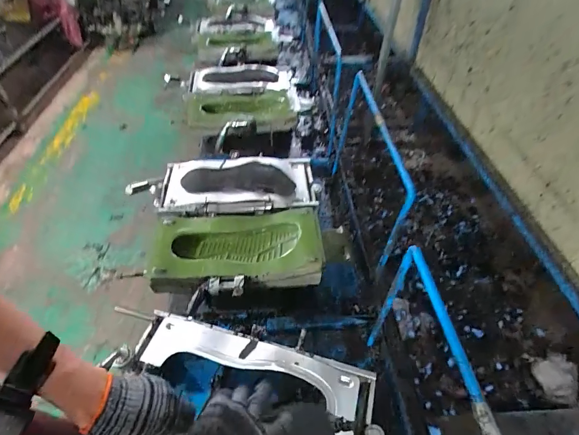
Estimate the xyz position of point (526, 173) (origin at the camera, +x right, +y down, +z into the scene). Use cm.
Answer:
(83.3, -15.5, 125.8)

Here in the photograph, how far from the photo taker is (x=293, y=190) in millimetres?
965

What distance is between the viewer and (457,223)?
6.896ft

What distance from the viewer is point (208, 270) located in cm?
75.9

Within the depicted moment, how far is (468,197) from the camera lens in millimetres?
2121

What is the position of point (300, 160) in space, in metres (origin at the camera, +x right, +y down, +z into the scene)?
(0.031, -0.165, 1.031)

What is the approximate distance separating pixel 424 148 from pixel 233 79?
1.663 metres

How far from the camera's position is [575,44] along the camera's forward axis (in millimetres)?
1063

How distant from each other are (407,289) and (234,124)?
3.633 feet

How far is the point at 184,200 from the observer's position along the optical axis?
90.0 centimetres

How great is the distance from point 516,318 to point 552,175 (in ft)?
2.773

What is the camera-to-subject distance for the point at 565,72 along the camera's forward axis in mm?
1056

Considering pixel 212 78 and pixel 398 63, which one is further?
pixel 398 63

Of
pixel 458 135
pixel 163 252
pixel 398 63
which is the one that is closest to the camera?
pixel 163 252

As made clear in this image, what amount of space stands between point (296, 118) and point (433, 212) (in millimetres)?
1380

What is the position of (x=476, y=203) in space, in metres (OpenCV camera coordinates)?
(1.088, -0.085, 2.075)

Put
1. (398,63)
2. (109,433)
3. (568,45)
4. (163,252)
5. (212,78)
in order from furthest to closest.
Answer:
(398,63) > (212,78) > (568,45) > (163,252) > (109,433)

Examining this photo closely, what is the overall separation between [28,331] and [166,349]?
0.264 meters

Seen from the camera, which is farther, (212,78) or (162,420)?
(212,78)

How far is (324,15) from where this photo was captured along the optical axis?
1.295 m

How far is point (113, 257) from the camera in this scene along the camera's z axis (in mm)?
1966

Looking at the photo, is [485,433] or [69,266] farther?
[69,266]

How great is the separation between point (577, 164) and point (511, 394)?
96.1 centimetres
